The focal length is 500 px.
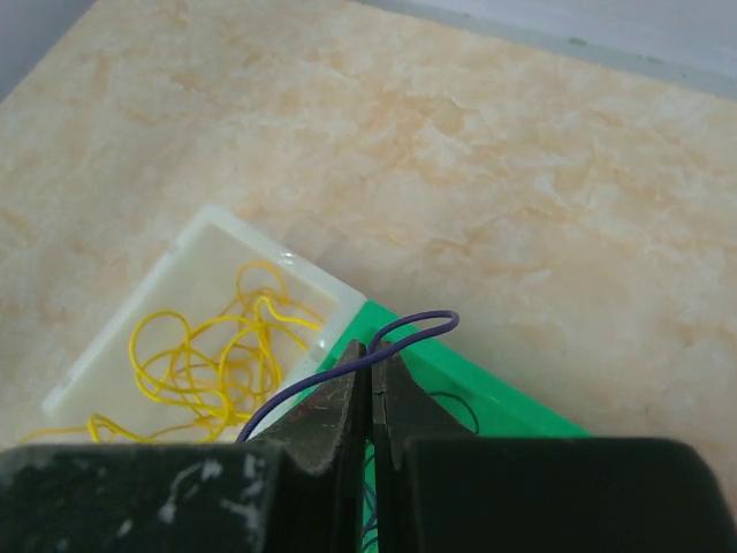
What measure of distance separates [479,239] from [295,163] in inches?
6.25

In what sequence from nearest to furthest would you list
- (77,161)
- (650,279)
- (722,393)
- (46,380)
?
(722,393), (650,279), (46,380), (77,161)

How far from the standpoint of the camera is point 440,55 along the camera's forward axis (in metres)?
0.388

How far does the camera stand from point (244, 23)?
0.475 meters

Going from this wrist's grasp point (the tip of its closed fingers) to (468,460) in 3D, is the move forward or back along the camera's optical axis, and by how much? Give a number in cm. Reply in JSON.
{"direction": "back", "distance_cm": 11.6}

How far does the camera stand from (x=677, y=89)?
31.8 centimetres

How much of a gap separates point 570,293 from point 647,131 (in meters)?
0.123

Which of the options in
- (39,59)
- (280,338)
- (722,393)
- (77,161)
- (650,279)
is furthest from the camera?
(39,59)

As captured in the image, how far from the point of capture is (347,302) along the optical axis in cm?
23.8

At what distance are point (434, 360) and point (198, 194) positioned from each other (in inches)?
10.65

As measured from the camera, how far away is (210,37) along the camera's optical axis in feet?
1.579

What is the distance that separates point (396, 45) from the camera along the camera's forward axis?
40.6 centimetres

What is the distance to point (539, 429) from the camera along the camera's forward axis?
192 millimetres

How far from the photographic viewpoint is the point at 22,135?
1.656 ft

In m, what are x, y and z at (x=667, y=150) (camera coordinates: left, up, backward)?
(-0.188, 0.079, -0.304)

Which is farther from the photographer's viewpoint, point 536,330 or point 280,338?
point 280,338

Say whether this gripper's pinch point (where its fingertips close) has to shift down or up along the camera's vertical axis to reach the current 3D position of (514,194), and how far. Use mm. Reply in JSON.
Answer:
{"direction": "up", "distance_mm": 75}

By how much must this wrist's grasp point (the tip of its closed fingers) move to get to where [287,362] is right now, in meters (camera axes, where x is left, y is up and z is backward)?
(0.053, -0.033, -0.167)

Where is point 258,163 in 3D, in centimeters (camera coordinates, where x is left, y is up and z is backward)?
(8.7, 9.0, -39.8)

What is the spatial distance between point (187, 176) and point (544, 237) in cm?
28.6

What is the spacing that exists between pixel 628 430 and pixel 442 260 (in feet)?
0.465

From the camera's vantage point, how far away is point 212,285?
0.308 meters

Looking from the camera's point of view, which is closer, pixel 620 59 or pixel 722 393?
pixel 722 393

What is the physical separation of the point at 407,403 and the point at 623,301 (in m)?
0.228

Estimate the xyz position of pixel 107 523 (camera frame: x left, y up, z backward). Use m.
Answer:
(0.016, -0.015, -0.031)

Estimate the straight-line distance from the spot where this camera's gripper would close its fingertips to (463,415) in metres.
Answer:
0.142

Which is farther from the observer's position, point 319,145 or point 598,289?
point 319,145
